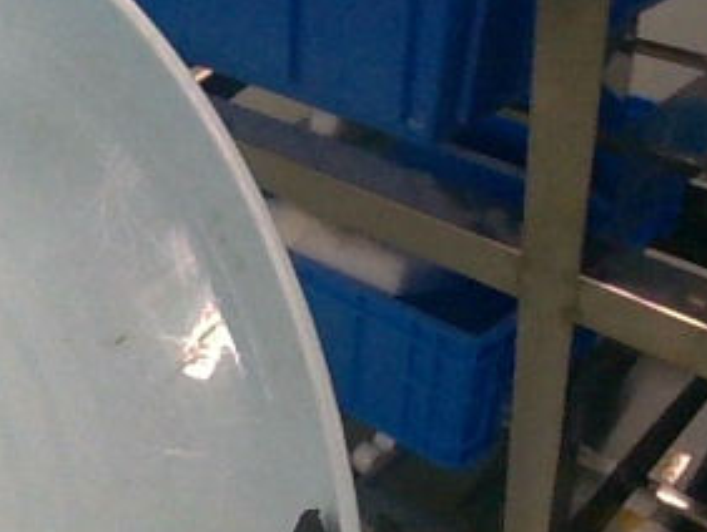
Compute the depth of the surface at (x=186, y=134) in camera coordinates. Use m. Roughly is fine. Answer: 0.10
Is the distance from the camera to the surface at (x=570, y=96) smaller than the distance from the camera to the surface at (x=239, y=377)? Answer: no
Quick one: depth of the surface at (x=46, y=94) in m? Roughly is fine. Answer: 0.12
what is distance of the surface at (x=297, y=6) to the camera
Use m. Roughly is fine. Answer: 0.72
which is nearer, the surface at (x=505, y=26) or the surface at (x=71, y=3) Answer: surface at (x=71, y=3)
